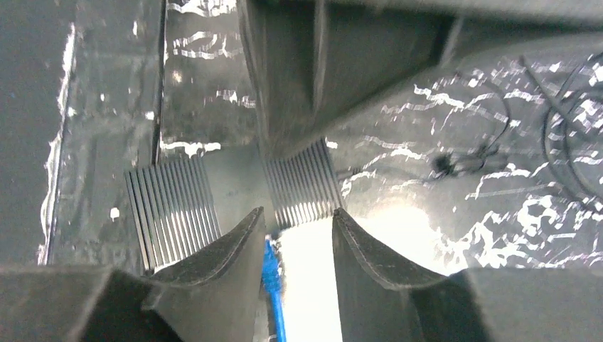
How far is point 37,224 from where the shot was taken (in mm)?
208

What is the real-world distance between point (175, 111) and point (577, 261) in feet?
1.240

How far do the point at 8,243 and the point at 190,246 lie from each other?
0.404 ft

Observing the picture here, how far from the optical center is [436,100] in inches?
11.26

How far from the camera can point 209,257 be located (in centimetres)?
8.5

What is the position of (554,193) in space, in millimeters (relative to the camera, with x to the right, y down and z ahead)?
(240, 18, 290)

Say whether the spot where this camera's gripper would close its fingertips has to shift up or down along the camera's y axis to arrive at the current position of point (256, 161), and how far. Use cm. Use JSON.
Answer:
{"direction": "up", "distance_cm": 2.7}

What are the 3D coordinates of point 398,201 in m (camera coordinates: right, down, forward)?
(0.081, 0.023, 0.260)

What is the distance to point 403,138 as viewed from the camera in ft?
0.893

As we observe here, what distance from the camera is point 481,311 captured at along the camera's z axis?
31mm

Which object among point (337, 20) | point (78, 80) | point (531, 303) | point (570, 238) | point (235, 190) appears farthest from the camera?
point (570, 238)

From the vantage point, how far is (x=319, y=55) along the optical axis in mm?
103

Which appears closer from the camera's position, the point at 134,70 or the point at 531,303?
the point at 531,303

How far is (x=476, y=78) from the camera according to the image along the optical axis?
11.80 inches

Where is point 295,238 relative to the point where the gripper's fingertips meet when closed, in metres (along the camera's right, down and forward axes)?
(0.003, 0.032, 0.089)

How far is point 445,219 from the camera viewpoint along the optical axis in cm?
26.5

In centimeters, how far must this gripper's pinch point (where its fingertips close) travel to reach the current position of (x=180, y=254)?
9.1

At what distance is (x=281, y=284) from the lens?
0.230 m

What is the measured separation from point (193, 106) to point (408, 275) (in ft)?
0.723

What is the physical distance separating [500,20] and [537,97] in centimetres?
29.0

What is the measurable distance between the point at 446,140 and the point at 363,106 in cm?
20.0

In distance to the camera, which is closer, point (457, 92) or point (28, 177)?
point (28, 177)

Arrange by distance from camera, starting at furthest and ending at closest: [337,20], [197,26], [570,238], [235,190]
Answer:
[570,238]
[197,26]
[235,190]
[337,20]

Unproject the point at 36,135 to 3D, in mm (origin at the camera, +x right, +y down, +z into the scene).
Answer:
(-191, -28, 219)

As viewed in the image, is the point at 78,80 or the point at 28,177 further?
the point at 78,80

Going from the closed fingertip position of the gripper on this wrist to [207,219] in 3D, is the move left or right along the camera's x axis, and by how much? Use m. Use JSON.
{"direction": "left", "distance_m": 0.055}
